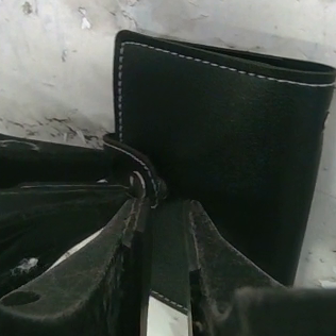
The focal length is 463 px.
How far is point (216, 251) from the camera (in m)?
0.099
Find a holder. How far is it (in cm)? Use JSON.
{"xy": [229, 133], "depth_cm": 14.8}
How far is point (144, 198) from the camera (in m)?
0.156
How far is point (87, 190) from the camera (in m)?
0.158
